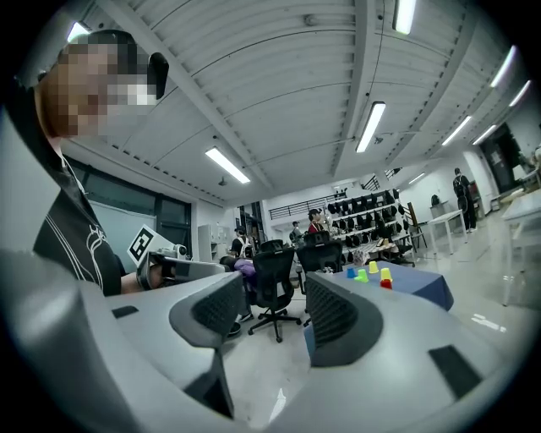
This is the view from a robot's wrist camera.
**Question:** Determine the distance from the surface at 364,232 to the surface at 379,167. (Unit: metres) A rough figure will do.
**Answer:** Straight line: 2.3 m.

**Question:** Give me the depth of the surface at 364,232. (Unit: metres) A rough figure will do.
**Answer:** The depth is 2.6 m.

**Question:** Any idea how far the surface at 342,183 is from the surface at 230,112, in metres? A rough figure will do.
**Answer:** roughly 5.6 m

